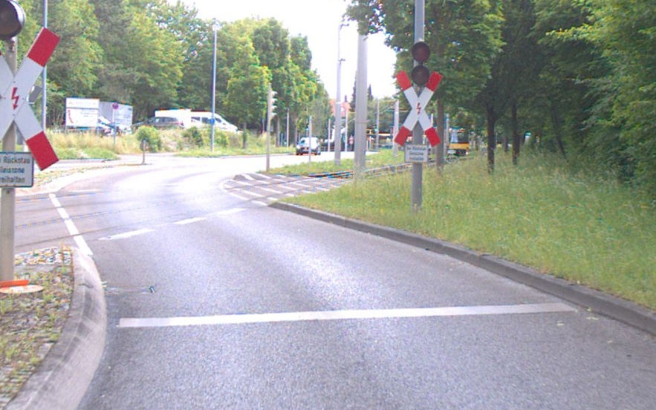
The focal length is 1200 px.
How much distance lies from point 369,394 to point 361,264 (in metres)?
7.23

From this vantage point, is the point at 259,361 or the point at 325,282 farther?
the point at 325,282

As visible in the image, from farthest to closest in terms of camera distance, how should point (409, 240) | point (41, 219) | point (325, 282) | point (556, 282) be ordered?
point (41, 219) → point (409, 240) → point (325, 282) → point (556, 282)

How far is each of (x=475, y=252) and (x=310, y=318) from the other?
4958 mm

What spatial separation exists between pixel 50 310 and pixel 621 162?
827 inches

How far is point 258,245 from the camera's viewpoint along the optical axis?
17.1 m

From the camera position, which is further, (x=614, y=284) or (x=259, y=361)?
(x=614, y=284)

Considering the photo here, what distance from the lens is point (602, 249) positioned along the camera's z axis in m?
13.5

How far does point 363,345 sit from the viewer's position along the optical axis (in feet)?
29.0

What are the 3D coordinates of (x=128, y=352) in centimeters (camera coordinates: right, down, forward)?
(-144, 101, 880)

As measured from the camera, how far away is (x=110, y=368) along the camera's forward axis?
8218 mm

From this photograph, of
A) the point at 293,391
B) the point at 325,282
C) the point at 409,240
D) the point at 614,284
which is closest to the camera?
the point at 293,391

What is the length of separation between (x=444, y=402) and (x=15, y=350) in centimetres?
283

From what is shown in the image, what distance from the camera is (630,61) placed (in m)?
24.4

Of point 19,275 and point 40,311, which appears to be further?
point 19,275

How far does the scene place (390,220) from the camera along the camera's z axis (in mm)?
19580

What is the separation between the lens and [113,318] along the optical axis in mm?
10507

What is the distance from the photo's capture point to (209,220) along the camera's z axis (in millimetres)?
21916

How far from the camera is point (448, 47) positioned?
29.9 m

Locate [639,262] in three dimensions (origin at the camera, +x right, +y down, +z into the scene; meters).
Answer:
(3.05, 0.54, 11.68)

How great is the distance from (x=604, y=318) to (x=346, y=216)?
1151 cm

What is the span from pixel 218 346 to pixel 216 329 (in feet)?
2.71

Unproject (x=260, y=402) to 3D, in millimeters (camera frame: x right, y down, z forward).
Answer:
(-392, 1098, 7098)
